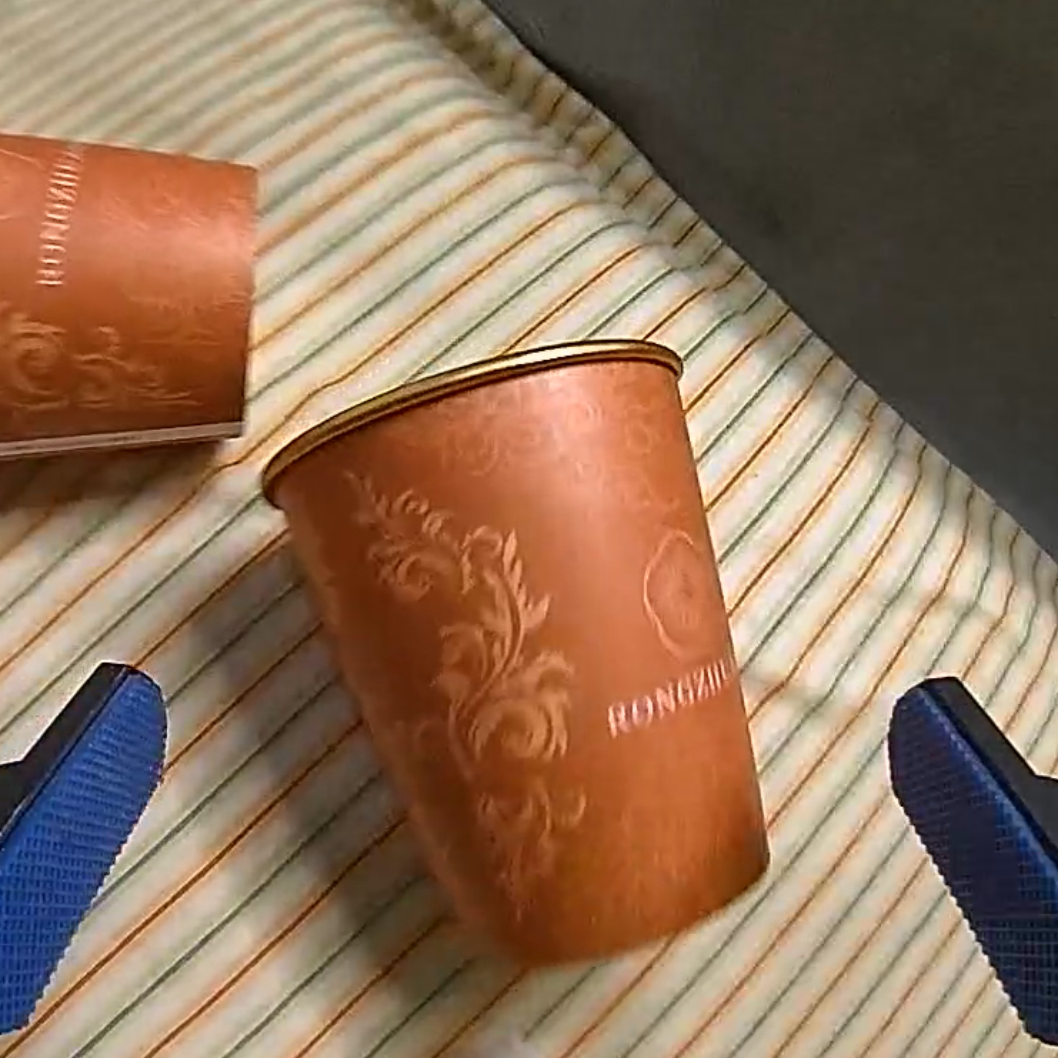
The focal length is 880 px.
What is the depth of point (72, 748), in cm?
8.4
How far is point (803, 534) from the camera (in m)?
0.193
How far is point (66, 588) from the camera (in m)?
0.154
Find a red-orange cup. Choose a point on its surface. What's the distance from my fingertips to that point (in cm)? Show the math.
Where the fingertips would meet: pixel (526, 671), depth ≈ 12.9 cm
Red-orange cup: pixel (503, 548), depth ≈ 11.1 cm
Forward = object depth - fingertip depth = 11.1 - 12.9 = -1.8 cm
Right of the fingertips ≈ -0.3 cm
Down from the fingertips ≈ -2.1 cm
Distance = sqrt(forward^2 + right^2 + down^2) = sqrt((-1.8)^2 + (-0.3)^2 + (-2.1)^2) = 2.8 cm
